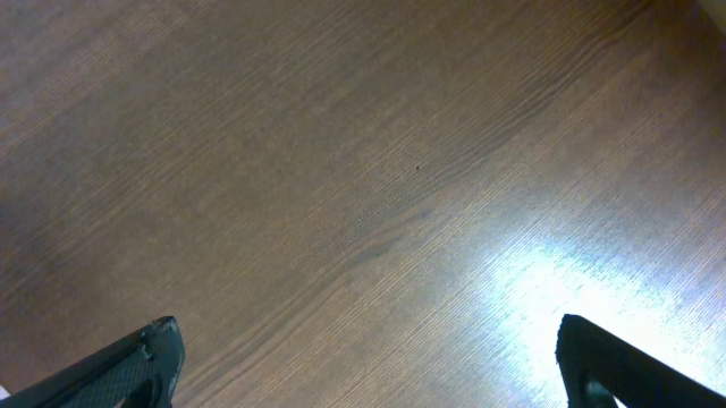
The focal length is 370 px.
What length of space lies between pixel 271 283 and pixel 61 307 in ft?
0.56

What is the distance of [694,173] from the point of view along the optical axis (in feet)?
1.25

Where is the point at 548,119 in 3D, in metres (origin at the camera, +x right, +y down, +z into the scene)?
(0.189, -0.083, 0.367)

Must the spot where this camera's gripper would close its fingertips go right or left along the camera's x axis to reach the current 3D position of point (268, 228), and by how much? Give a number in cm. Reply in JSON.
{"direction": "left", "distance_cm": 8.1}

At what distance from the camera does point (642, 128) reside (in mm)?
378

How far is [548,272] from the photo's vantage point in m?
0.35

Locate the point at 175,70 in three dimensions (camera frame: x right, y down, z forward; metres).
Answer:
(-0.166, -0.119, 0.330)

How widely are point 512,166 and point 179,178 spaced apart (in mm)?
309

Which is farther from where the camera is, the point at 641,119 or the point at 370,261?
the point at 641,119

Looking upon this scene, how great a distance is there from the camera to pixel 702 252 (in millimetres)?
375

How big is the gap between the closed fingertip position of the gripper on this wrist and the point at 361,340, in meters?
0.25

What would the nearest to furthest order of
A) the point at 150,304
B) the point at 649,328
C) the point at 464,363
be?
the point at 150,304, the point at 464,363, the point at 649,328

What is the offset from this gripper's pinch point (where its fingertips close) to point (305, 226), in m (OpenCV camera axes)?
(-0.048, -0.014, 0.236)

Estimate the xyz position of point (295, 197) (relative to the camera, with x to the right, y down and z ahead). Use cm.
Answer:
(-5.8, -0.4, 33.2)

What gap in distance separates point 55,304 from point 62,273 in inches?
1.00

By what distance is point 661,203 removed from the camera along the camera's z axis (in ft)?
1.23

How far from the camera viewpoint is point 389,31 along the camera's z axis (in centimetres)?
35.6

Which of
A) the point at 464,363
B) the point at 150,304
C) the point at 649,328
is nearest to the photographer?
the point at 150,304

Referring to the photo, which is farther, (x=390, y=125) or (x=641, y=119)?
(x=641, y=119)

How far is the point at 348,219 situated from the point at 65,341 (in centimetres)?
25.6

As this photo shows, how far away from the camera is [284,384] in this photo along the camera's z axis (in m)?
0.32

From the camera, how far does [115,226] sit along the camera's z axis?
1.026ft

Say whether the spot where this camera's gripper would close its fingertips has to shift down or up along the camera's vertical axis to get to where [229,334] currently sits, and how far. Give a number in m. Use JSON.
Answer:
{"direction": "down", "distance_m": 0.079}

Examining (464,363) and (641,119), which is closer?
(464,363)

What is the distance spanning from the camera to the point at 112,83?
0.32 meters

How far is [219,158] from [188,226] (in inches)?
2.57

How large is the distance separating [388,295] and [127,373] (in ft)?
0.90
